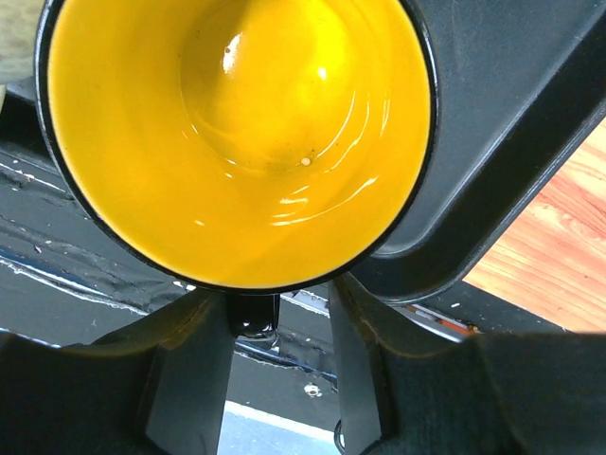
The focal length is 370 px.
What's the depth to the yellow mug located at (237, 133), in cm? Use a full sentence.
Relative to the camera, the yellow mug located at (237, 133) sits at a depth of 13.4 centimetres.
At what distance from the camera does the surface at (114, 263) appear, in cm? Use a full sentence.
The camera is separated from the surface at (114, 263) by 20.0 centimetres.
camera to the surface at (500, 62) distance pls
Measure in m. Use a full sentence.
From where the picture was taken, the surface at (500, 62) is about 0.152 metres away.
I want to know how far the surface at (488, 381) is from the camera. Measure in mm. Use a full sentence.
The surface at (488, 381) is at a depth of 33 millimetres.
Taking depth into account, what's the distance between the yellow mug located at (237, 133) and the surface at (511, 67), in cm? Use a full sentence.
As the crow flies, the yellow mug located at (237, 133) to the surface at (511, 67) is 11.8 centimetres.
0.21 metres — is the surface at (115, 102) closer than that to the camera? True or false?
True
